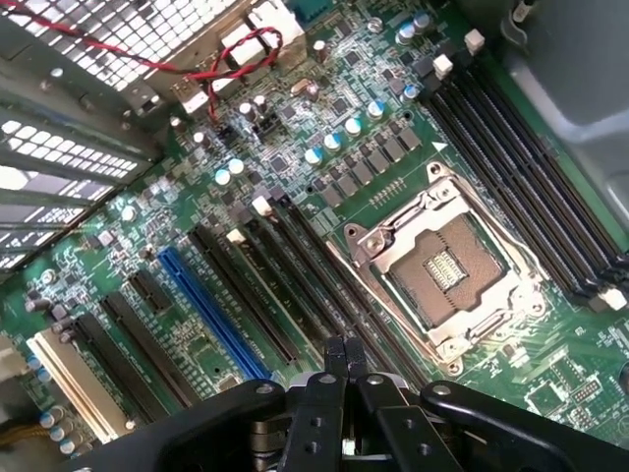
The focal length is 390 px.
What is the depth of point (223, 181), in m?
0.205
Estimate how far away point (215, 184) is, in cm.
21.4
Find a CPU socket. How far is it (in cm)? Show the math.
Location: (448, 270)
Opposite edges: (394, 313), (497, 222)
Apparent size = √((497 − 394)² + (313 − 222)²) = 137 px
Actual size ≈ 7.4 cm
Distance = focal length × actual size ÷ apparent size = 390 × 7.4 ÷ 137 = 21.1 cm
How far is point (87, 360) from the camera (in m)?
0.217
